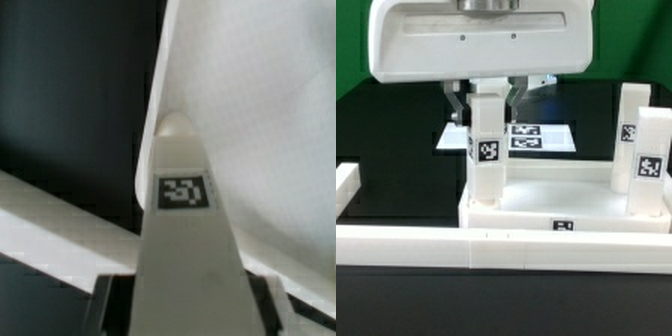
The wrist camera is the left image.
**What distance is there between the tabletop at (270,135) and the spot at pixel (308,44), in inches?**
1.8 inches

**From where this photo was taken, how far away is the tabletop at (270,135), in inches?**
7.4 inches

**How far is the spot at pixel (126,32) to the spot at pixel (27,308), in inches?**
6.7 inches

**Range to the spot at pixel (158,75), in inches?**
6.0 inches

